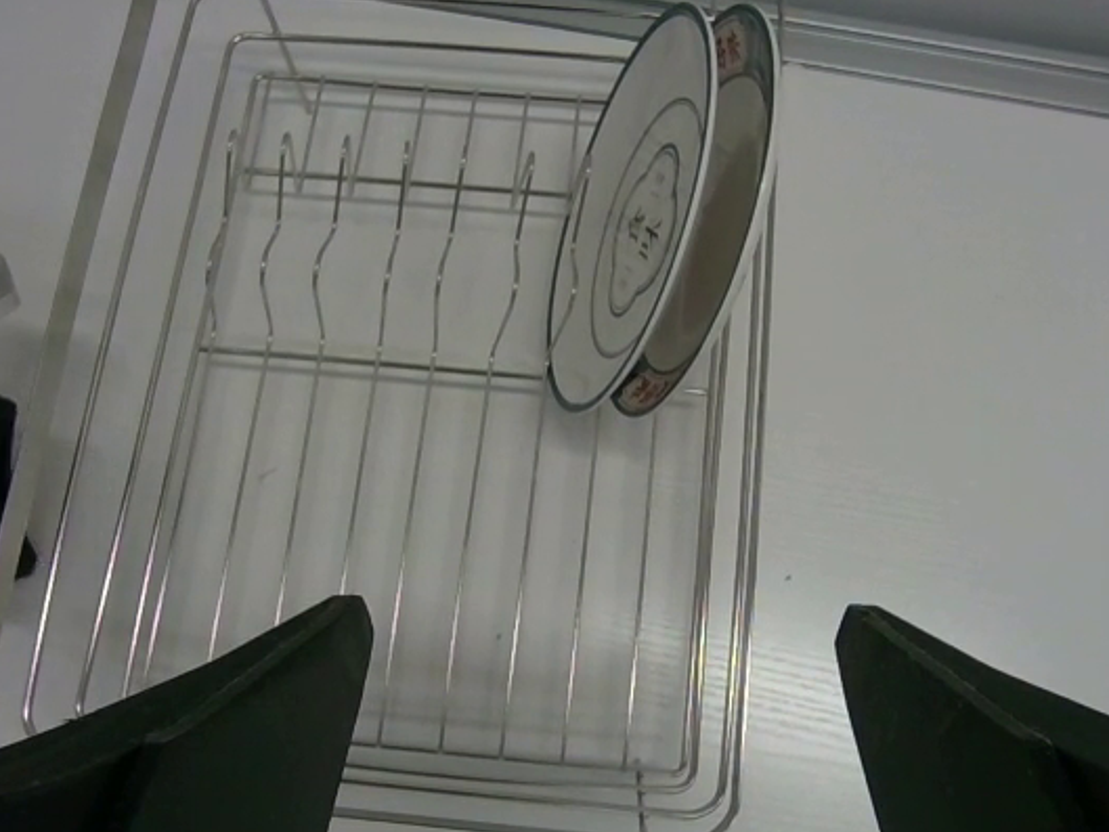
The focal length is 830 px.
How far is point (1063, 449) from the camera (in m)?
0.448
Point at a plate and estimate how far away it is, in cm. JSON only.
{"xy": [646, 160], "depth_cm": 37.9}
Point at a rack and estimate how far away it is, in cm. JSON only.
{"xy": [319, 359], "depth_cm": 45.7}
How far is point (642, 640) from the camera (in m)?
0.427
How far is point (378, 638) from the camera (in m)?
0.428
